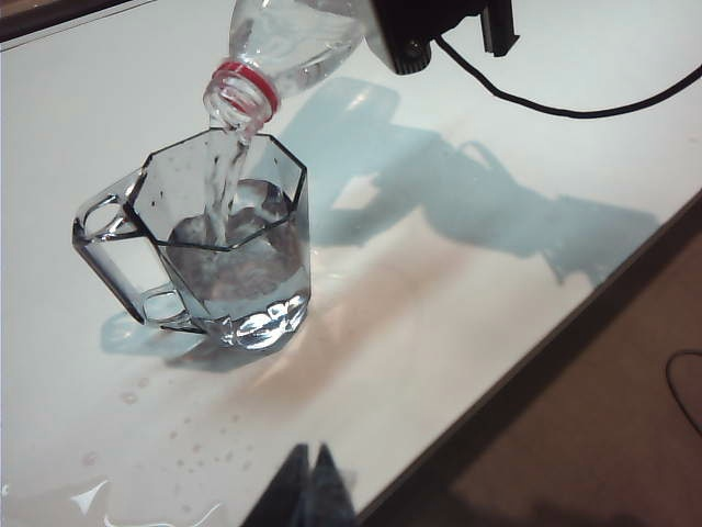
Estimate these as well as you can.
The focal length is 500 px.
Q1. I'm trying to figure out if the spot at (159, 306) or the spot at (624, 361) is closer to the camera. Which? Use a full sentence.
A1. Of the spot at (624, 361) and the spot at (159, 306), the one nearer the lens is the spot at (159, 306).

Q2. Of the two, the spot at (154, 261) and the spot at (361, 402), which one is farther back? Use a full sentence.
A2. Of the two, the spot at (154, 261) and the spot at (361, 402), the farther is the spot at (154, 261).

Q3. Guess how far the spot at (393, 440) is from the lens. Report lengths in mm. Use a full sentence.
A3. From the viewpoint of this photo, the spot at (393, 440) is 258 mm away.

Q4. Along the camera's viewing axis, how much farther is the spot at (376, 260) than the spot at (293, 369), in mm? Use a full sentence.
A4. Measured from the camera, the spot at (376, 260) sits behind the spot at (293, 369) by 50 mm.

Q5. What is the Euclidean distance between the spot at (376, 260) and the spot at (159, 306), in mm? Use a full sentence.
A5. From the spot at (376, 260) to the spot at (159, 306) it is 138 mm.

